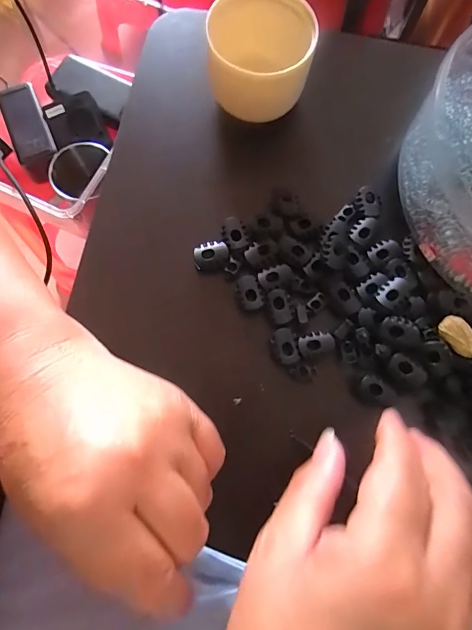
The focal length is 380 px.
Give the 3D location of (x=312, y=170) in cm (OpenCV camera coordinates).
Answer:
(8.4, -15.8, 41.8)

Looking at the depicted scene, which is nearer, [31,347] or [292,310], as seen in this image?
[31,347]

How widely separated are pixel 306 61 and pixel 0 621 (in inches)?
13.62

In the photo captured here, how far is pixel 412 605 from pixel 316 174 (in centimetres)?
39.1

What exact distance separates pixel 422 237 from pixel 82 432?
0.21m

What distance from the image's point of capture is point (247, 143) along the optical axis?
1.289 feet

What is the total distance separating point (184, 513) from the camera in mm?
151

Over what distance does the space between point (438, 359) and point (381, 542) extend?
4.85 inches

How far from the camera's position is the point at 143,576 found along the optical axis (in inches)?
5.45

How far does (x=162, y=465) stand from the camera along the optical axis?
148mm

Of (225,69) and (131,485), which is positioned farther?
(225,69)

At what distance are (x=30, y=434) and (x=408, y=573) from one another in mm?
140

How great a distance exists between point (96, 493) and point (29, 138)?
0.56m

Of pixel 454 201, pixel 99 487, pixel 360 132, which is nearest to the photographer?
pixel 99 487

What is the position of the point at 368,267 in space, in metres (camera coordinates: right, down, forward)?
(0.083, -0.029, 0.239)

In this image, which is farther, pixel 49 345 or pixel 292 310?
pixel 292 310

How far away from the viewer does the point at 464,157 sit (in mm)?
215

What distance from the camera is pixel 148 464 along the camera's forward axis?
143 mm

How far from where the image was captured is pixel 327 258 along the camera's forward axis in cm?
22.9

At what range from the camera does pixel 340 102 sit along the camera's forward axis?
1.164 feet

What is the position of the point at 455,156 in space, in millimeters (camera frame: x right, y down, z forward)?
(123, -89, 214)

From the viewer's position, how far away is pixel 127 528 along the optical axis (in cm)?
13.5

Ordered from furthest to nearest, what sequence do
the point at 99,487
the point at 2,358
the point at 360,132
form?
the point at 360,132 > the point at 2,358 > the point at 99,487
